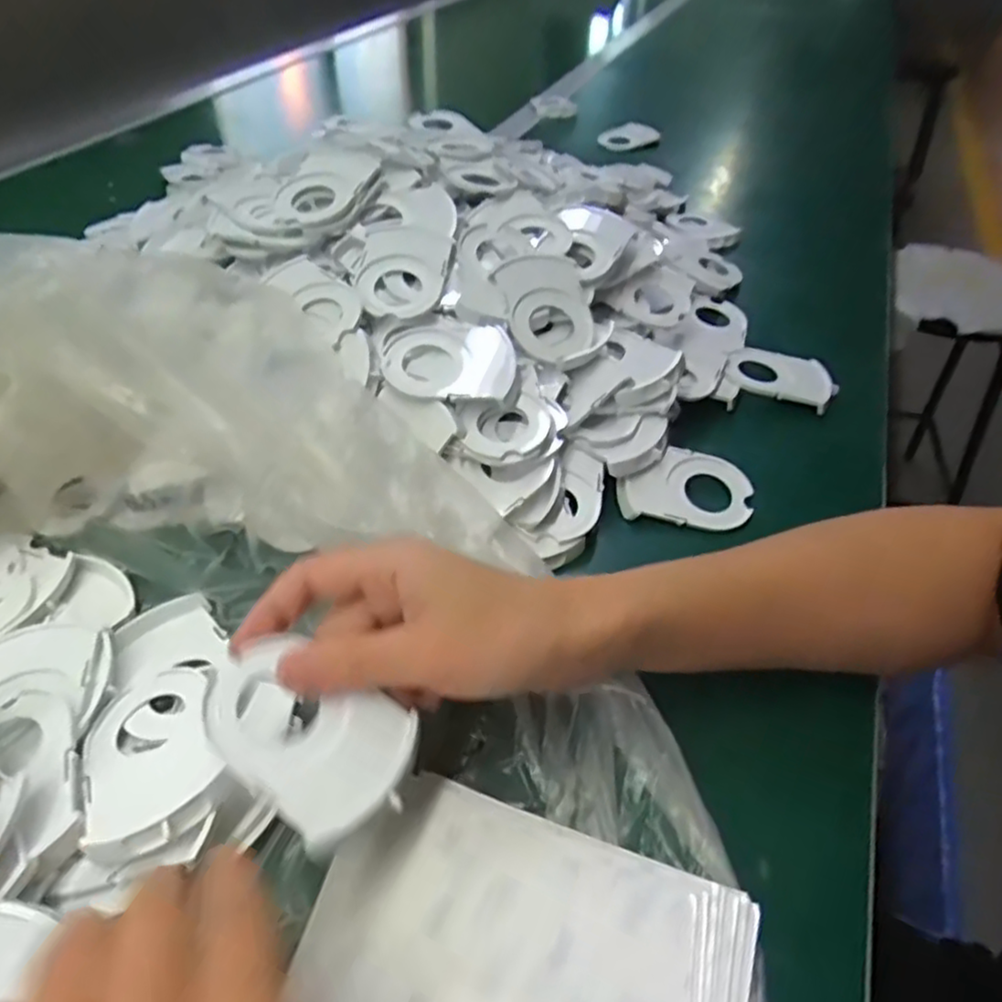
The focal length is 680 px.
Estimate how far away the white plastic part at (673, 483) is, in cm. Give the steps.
Opposite edges: (615, 489), (752, 508)
Actual span ≈ 8.4 cm
Span in pixels = √((752 − 615)² + (508 − 489)²) = 138 px
Distance from the camera = focal length × actual span / span in pixels = 680 × 8.4 / 138 = 41.4 cm
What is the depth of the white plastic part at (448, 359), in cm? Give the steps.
Opposite edges: (380, 358), (517, 361)
Actual span ≈ 8.1 cm
Span in pixels = √((517 − 380)² + (361 − 358)²) = 137 px
Distance from the camera = focal length × actual span / span in pixels = 680 × 8.1 / 137 = 40.2 cm
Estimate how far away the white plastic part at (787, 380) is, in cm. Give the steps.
Opposite edges: (728, 359), (836, 393)
Actual span ≈ 8.3 cm
Span in pixels = √((836 − 728)² + (393 − 359)²) = 113 px
Distance from the camera = focal length × actual span / span in pixels = 680 × 8.3 / 113 = 49.9 cm
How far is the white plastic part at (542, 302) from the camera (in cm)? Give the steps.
Opposite edges: (523, 255), (565, 358)
Actual span ≈ 7.0 cm
Span in pixels = √((565 − 523)² + (358 − 255)²) = 111 px
Distance from the camera = focal length × actual span / span in pixels = 680 × 7.0 / 111 = 42.9 cm
